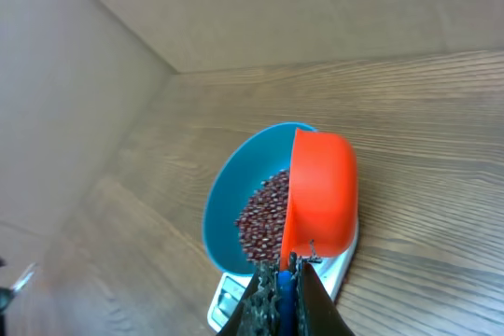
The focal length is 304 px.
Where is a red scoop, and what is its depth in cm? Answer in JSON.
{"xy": [320, 200], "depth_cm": 12.4}
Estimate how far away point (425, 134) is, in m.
0.354
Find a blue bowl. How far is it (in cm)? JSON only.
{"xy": [220, 200], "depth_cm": 36.2}
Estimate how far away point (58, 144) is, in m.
0.827
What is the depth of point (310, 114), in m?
0.490
